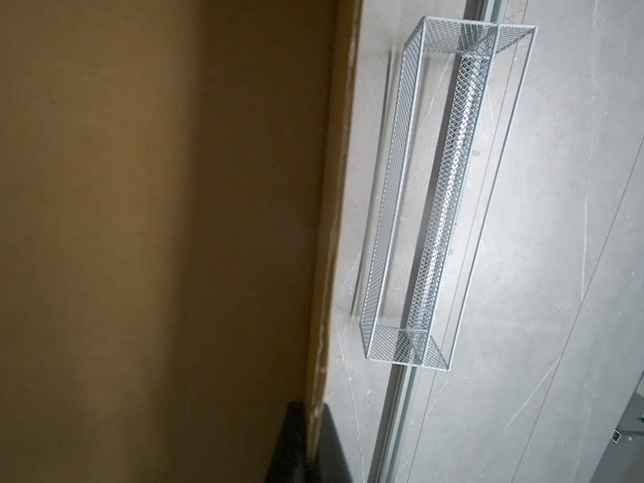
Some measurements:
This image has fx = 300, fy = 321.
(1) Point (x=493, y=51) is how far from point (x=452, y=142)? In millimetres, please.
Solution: My estimate is 124 millimetres.
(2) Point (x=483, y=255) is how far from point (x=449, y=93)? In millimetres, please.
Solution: My estimate is 280 millimetres.
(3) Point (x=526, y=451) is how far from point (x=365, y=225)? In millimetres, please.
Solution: My estimate is 645 millimetres.
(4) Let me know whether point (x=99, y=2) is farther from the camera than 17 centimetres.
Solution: No
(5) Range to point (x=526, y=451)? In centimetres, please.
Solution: I'd say 70.7 centimetres.
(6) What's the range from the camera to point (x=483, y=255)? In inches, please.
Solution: Point (x=483, y=255) sits about 22.7 inches away.
